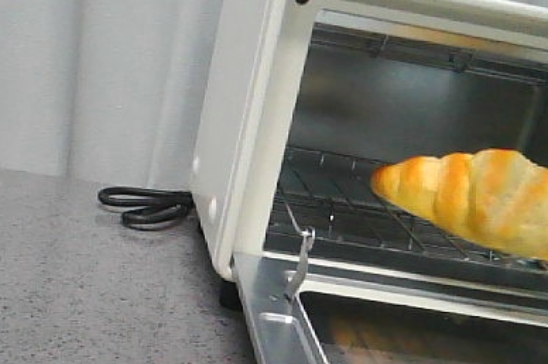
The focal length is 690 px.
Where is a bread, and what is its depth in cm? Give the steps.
Location: (493, 198)
Opposite edges: (493, 247), (523, 157)
Apparent size = sqrt((523 - 493)**2 + (247 - 157)**2) = 95 px
Physical size ~ 5.3 cm
Depth = focal length * physical size / apparent size = 690 * 5.3 / 95 = 38.5 cm
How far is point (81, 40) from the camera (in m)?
0.646
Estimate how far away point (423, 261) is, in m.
0.452
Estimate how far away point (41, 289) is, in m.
0.419
